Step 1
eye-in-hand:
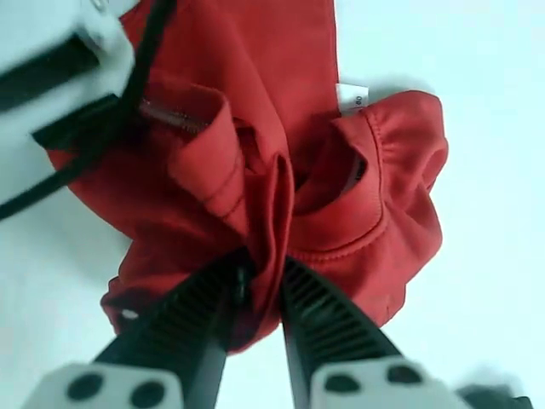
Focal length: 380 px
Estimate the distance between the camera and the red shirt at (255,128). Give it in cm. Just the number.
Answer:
16.9
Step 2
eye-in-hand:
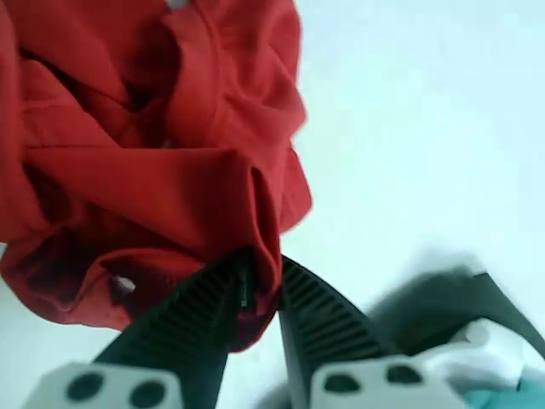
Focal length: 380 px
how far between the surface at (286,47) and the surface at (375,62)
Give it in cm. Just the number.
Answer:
5.2
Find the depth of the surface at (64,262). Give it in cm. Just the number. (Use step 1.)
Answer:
20.3
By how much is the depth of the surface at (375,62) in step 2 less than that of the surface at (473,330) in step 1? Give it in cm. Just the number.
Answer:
4.4
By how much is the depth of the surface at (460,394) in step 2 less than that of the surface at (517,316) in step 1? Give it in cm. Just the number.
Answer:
5.5
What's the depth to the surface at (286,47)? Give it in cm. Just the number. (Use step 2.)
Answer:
18.5
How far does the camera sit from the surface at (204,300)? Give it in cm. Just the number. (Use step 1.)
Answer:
10.5
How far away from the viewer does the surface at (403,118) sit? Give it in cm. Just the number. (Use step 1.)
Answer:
20.1
